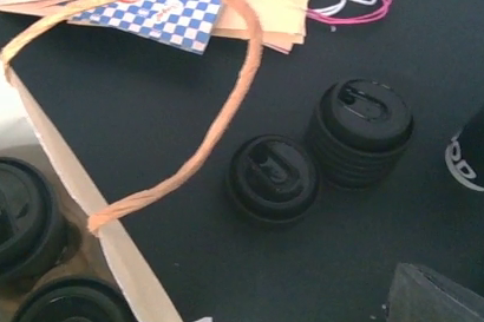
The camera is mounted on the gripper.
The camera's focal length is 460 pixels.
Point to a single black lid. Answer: (273, 178)
